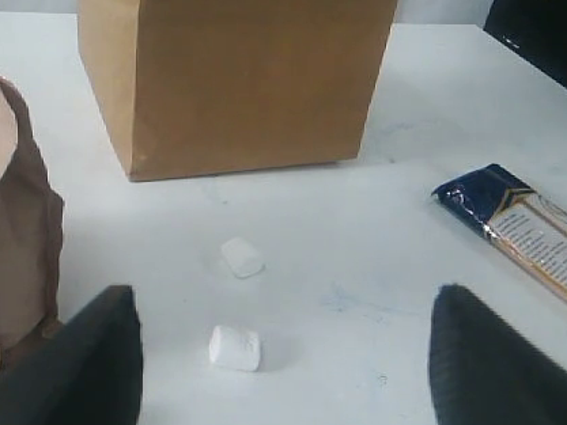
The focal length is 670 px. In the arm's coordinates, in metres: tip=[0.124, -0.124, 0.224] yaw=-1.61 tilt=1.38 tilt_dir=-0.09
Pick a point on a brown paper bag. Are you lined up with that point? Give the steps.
Brown paper bag: pixel (246, 2)
Where the gripper would land if it went straight down: below the picture
Error right in the picture ≈ -0.007 m
Error up in the picture ≈ 0.373 m
Picture right, in the arm's axes = (cos(yaw), sin(yaw)) = (cos(-1.61), sin(-1.61)) = (-0.039, -0.999)
Picture up, in the arm's axes = (-sin(yaw), cos(yaw)) = (0.999, -0.039)
Move = error right × picture right + error up × picture up = -0.007 × (-0.039, -0.999) + 0.373 × (0.999, -0.039) = (0.373, -0.008) m
Goal = tip + move = (0.124, -0.124) + (0.373, -0.008) = (0.497, -0.132) m
Length of the move = √(0.373² + (-0.008)²) = 0.373 m
Lined up (within 0.02 m)? 0.373 ≥ 0.02, so no
